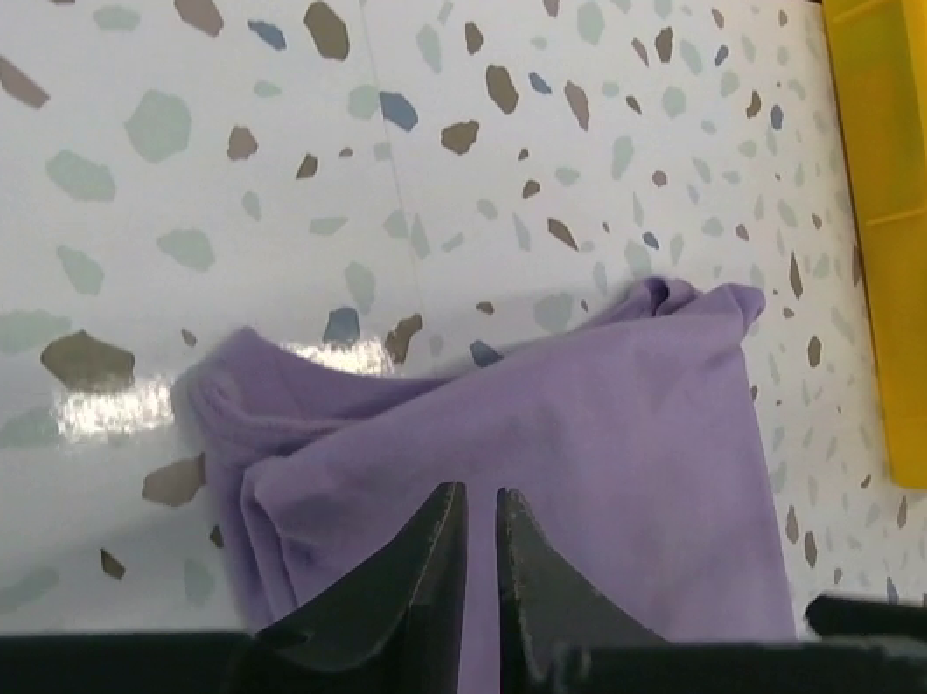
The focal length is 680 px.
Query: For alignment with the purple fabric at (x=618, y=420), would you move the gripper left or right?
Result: Right
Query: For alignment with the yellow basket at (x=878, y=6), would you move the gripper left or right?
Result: Right
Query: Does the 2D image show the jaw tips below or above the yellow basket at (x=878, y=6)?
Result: Below
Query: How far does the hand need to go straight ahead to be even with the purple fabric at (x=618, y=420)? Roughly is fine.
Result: 9 centimetres
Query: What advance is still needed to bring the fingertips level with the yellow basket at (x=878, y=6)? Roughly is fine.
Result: 34 centimetres
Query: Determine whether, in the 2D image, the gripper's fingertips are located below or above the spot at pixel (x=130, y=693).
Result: Above
